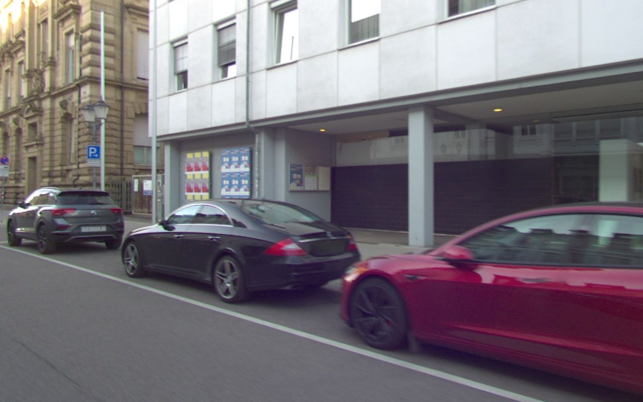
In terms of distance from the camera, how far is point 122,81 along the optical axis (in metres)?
27.8

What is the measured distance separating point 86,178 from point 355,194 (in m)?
17.0

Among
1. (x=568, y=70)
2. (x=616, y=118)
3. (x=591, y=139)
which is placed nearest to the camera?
(x=568, y=70)

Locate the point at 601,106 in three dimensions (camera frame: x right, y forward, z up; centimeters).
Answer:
(686, 1133, 224)

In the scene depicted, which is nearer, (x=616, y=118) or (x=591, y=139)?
(x=616, y=118)

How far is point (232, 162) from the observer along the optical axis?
59.0 ft

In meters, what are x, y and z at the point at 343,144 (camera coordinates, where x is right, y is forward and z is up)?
(0.83, 17.60, 2.01)

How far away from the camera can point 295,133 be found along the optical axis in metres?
16.5

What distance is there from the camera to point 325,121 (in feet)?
47.9

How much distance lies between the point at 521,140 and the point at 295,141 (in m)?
7.58

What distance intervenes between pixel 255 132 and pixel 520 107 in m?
8.49

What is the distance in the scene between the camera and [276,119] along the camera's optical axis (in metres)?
15.4

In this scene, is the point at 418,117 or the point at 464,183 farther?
the point at 464,183

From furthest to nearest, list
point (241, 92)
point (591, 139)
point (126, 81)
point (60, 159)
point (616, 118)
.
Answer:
point (60, 159)
point (126, 81)
point (591, 139)
point (241, 92)
point (616, 118)

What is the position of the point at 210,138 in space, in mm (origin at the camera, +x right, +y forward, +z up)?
(-4365, 19266, 2405)

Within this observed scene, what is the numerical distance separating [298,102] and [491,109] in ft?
18.4

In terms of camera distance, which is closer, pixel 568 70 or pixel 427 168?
pixel 568 70

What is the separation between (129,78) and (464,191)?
71.9ft

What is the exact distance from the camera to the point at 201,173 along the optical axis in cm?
1949

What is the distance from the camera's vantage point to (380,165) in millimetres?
16274

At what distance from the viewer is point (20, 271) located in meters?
9.38

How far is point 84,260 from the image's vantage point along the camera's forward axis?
35.5 feet

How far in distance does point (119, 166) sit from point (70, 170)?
3.57 meters
